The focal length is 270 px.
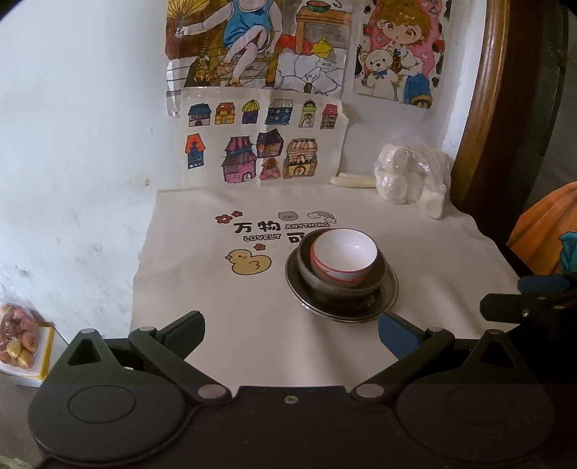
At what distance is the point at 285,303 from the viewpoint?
376 millimetres

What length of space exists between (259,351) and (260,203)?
0.34 m

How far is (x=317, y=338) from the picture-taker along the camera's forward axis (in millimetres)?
336

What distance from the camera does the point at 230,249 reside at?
1.481 ft

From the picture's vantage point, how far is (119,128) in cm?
44.7

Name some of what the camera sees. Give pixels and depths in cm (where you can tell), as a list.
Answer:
- snack packet (22, 337)
- white stick (352, 181): 66.8 cm
- dark metal plate (391, 292): 37.0 cm
- printed white cloth (224, 310): 35.5 cm
- dark bowl (317, 280): 33.0 cm

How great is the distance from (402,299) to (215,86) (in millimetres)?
532

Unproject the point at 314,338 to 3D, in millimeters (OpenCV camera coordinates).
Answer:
(30, 117, 335)

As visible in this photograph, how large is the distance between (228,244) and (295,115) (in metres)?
0.32

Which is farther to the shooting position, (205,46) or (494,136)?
(494,136)

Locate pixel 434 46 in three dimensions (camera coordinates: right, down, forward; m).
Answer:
(0.373, -0.526, 0.480)

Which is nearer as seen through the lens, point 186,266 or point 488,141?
point 186,266

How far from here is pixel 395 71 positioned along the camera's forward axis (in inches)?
20.49

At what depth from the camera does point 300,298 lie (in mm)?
340

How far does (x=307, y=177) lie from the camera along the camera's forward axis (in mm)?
660

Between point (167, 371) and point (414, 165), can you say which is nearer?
point (167, 371)

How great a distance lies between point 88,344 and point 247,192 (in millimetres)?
558

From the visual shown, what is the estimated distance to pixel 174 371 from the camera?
0.06 meters
